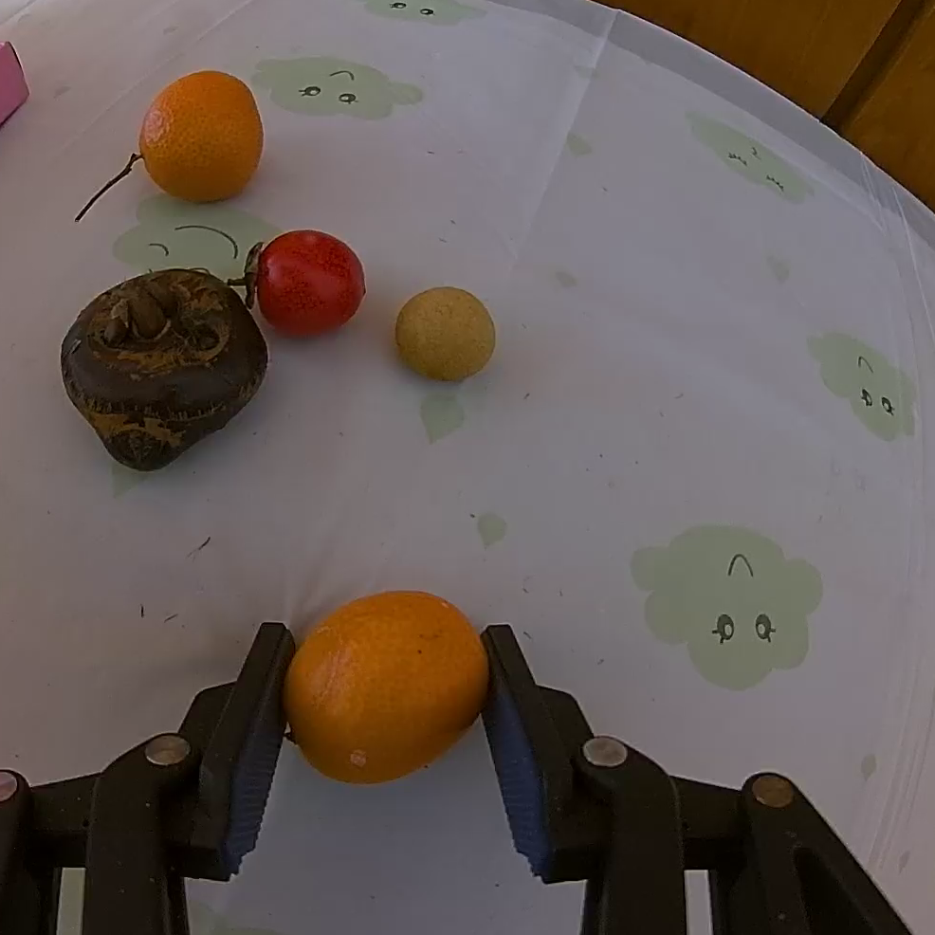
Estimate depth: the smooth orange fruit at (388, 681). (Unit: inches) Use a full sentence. The smooth orange fruit at (388, 681) appears at a camera distance of 3.9 in.
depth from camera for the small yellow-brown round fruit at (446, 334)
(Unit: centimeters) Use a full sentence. From the viewpoint of this photo, the small yellow-brown round fruit at (446, 334) is 13.6 cm away.
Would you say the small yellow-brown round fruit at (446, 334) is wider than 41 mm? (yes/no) No
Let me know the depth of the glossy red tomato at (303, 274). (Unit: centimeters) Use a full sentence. Measured from the camera, the glossy red tomato at (303, 274) is 13.4 cm away.
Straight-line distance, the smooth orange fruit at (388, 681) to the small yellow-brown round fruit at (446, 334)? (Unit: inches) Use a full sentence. The 3D distance between the smooth orange fruit at (388, 681) and the small yellow-brown round fruit at (446, 334) comes to 3.2 in.
